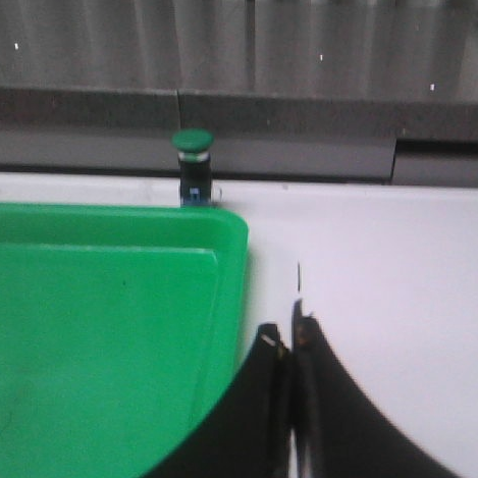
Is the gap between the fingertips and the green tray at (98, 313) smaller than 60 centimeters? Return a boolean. true
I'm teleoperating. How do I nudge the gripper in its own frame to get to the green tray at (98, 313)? 13.3 centimeters to the left, 11.4 centimeters down and 21.2 centimeters forward
